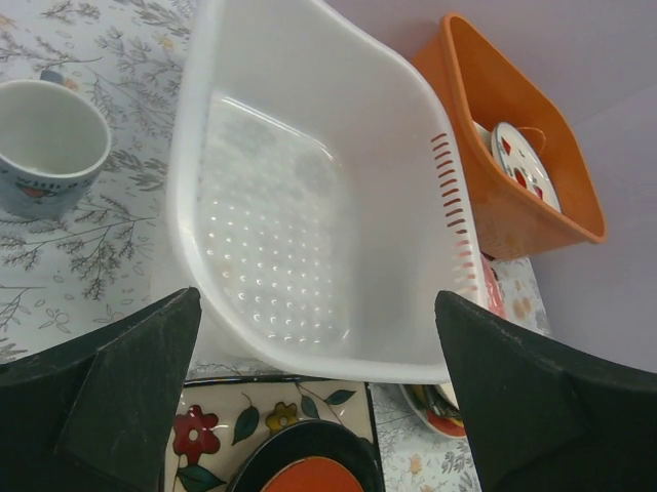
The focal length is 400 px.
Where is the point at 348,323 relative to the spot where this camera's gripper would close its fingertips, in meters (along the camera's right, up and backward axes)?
(0.032, -0.063, -0.292)

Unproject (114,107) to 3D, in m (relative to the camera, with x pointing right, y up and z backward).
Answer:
(-0.188, 0.131, -0.365)

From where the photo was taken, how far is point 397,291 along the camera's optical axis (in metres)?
0.425

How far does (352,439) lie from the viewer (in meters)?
0.342

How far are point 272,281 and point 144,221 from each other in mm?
132

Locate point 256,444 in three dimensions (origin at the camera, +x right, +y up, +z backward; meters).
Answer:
(-0.053, -0.160, -0.329)

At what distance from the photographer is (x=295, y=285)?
1.384ft

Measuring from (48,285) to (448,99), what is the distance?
1.442 feet

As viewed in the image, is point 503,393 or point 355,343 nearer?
point 503,393

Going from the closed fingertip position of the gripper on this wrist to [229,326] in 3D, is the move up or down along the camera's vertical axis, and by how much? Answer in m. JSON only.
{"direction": "down", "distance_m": 0.021}

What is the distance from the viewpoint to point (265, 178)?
0.448 m

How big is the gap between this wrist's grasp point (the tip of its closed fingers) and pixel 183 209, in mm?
96

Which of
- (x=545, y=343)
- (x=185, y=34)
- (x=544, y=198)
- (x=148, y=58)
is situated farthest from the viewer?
(x=544, y=198)

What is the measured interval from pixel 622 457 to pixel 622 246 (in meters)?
0.849

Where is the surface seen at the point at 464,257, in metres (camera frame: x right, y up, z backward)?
(0.136, -0.008, -0.380)

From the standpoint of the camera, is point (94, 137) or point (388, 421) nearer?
point (94, 137)

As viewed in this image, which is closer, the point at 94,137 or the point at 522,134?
the point at 94,137

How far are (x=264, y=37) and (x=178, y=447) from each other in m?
0.368

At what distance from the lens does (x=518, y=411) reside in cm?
8.7

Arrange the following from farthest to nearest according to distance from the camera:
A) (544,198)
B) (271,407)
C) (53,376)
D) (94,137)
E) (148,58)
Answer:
(544,198)
(148,58)
(271,407)
(94,137)
(53,376)

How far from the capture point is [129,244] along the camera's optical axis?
1.088 ft

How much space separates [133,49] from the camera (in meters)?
0.399

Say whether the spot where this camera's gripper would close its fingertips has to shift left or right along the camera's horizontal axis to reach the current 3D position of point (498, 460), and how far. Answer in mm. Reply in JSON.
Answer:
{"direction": "right", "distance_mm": 45}

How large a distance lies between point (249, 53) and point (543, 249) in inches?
20.66

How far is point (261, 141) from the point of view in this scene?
0.463 m

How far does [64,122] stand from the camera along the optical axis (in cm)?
27.1

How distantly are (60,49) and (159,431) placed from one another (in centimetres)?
38.0
